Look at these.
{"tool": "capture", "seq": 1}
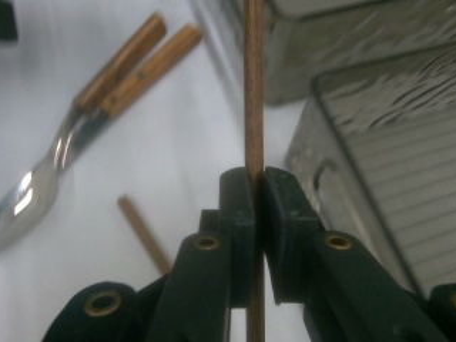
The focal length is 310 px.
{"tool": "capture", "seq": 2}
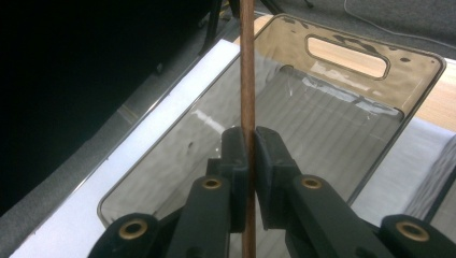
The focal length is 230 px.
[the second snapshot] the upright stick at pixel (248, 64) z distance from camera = 10 centimetres.
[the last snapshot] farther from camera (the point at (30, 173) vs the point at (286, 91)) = The point at (30, 173).
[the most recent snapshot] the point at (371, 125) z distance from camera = 24 centimetres.
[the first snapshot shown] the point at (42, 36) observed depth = 25 centimetres.
